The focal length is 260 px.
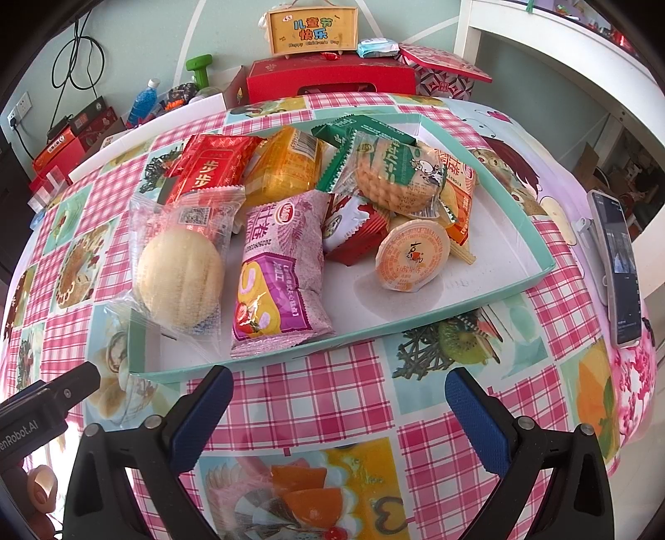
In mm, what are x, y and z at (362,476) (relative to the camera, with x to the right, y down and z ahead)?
(14, 101, 114)

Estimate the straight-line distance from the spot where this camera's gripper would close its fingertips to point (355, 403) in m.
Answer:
0.028

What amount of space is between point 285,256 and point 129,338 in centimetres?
11.6

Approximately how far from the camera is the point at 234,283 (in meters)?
0.167

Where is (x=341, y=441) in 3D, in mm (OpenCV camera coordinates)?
(2, 82, 125)

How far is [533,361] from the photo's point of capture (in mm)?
133

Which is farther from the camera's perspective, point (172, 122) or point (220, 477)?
point (172, 122)

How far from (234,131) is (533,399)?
421 millimetres

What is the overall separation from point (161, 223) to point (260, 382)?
113mm

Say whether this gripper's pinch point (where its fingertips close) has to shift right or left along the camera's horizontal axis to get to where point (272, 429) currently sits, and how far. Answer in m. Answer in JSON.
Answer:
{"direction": "left", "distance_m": 0.038}

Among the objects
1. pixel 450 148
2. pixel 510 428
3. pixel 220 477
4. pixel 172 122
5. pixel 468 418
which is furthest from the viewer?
pixel 172 122

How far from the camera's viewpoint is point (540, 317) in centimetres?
14.7

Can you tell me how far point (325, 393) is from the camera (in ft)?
0.452

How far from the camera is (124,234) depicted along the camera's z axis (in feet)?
0.669

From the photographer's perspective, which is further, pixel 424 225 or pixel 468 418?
pixel 424 225

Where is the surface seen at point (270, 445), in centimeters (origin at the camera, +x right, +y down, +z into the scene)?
(-3.8, 8.6, 12.3)

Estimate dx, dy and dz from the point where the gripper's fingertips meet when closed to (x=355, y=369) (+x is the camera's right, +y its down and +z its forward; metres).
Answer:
(0.010, 0.008, 0.015)

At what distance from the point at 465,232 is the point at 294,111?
292 millimetres

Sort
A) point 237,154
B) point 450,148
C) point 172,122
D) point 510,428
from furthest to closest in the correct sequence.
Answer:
point 172,122 > point 450,148 > point 237,154 > point 510,428

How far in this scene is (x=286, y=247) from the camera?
13.0 centimetres

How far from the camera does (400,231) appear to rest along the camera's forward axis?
131mm

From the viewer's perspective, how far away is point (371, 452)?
0.398 feet

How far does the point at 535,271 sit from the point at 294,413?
7.83 inches

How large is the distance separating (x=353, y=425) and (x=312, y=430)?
0.023m

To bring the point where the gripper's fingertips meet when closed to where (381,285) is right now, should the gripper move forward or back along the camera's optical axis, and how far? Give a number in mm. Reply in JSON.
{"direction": "forward", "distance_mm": 35}

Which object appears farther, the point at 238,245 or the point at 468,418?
the point at 238,245

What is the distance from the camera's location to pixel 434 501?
0.339 ft
